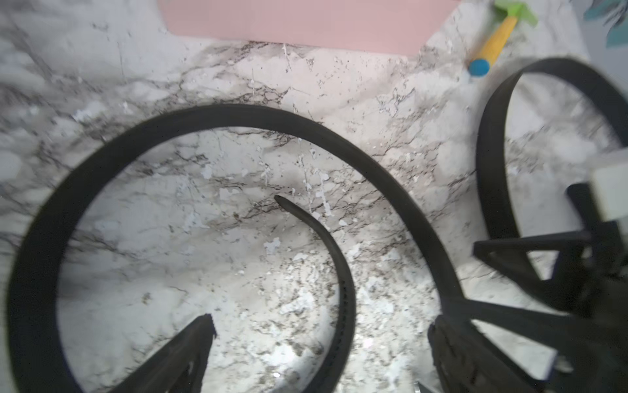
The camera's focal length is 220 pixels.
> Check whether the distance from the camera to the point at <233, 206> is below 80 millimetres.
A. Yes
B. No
B. No
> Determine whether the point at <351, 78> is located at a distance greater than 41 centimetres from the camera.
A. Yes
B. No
B. No
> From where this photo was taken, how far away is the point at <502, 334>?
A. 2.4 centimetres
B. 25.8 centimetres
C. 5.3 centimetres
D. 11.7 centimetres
B. 25.8 centimetres
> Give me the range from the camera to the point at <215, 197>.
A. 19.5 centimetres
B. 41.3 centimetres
A. 19.5 centimetres
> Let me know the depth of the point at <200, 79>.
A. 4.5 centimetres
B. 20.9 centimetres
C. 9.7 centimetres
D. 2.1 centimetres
B. 20.9 centimetres
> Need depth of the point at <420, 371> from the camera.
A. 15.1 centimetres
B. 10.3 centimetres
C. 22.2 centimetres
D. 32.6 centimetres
C. 22.2 centimetres
